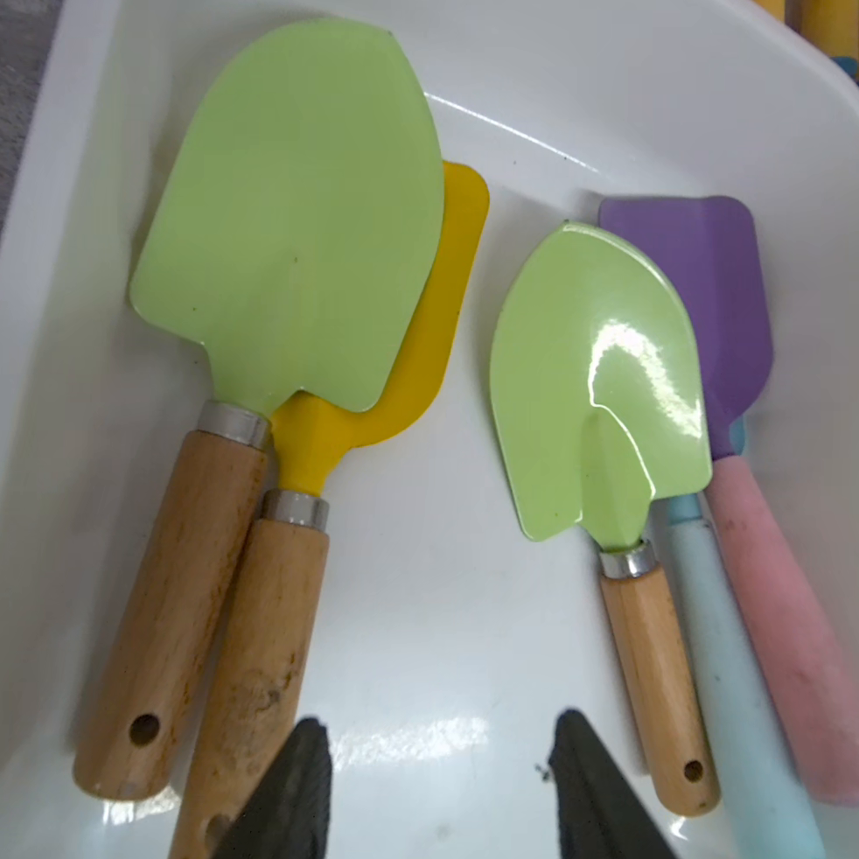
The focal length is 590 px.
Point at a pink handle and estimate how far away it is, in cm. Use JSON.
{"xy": [844, 761], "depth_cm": 16.9}
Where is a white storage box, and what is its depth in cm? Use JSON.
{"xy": [611, 76], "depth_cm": 19.8}
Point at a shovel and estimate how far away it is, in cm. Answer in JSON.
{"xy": [284, 261], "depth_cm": 15.3}
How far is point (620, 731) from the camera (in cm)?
21.3
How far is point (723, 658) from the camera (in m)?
0.20
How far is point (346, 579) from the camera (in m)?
0.17
